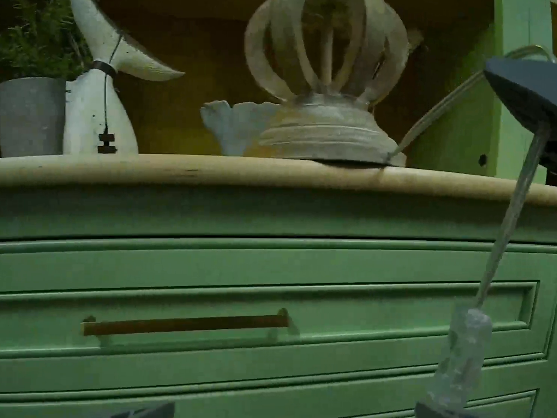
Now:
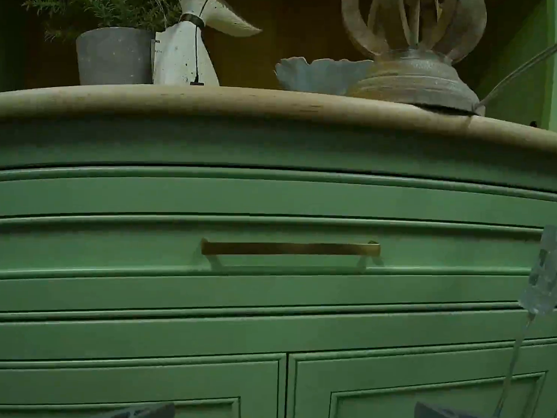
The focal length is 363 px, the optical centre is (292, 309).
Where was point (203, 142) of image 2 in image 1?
[77, 213]
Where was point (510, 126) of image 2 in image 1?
[431, 175]
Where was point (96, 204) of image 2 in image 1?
out of view
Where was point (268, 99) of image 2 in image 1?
[138, 166]
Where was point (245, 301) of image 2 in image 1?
[141, 381]
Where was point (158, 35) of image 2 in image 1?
[69, 85]
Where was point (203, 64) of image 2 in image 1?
[114, 114]
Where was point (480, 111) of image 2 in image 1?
[397, 161]
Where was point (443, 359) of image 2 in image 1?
out of view
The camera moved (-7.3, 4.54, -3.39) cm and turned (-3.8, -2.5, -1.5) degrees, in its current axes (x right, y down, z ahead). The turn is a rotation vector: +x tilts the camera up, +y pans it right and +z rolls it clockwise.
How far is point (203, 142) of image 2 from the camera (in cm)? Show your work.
In image 1: (77, 213)
Lens distortion: too large to triangulate
Depth ~ 29.2 cm
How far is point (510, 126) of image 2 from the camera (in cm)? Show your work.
In image 1: (431, 175)
Lens distortion: too large to triangulate
Depth ~ 30.9 cm
